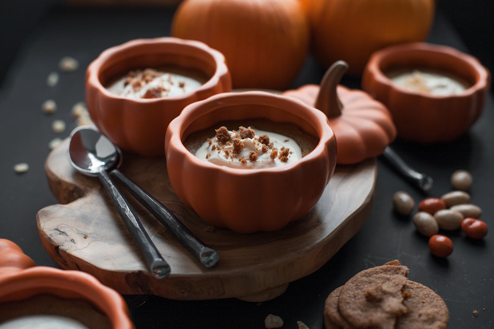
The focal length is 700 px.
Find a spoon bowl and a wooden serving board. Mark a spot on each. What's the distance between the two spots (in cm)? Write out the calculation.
Spoon bowl: pixel (92, 151), depth ≈ 51.1 cm
Wooden serving board: pixel (239, 253), depth ≈ 43.3 cm
Gap across the image ≈ 12.6 cm
Depth gap = 51.1 - 43.3 = 7.8 cm
Total distance = sqrt(gap across the image^2 + depth gap^2) = sqrt(12.6^2 + 7.8^2) = 14.8 cm
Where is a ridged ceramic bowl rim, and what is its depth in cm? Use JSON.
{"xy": [248, 100], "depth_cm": 48.0}
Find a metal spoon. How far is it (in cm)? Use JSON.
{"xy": [152, 203], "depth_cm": 45.5}
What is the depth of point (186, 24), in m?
0.63
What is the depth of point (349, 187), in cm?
48.7
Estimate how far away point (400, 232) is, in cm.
50.2
